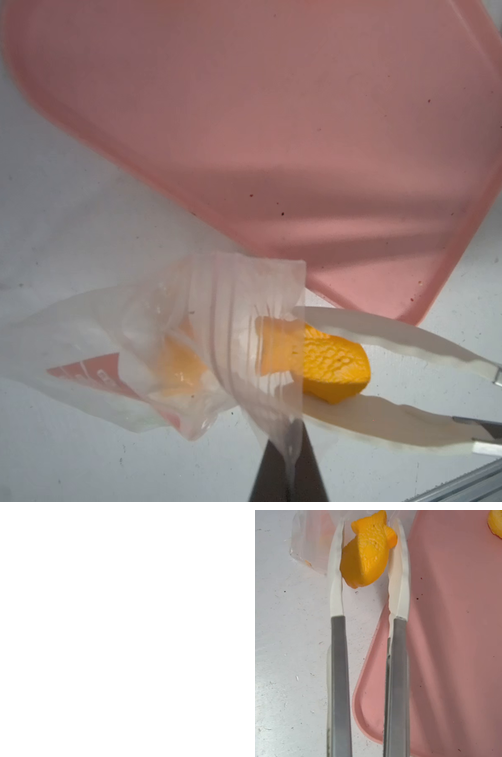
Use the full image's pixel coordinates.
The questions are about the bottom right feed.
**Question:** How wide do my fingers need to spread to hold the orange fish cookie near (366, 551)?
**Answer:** 28 millimeters.

